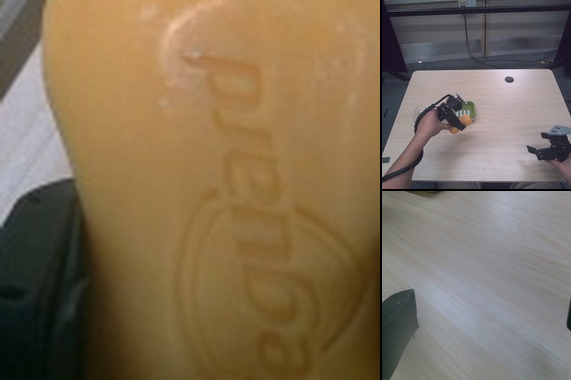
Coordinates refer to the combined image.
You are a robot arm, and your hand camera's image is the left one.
the spot at (223, 242) z-depth:
8 centimetres.
camera depth of the orange Safeguard soap bar @ (232, 239):
8 centimetres.
the spot at (1, 124) distance from viewpoint:
18 centimetres.
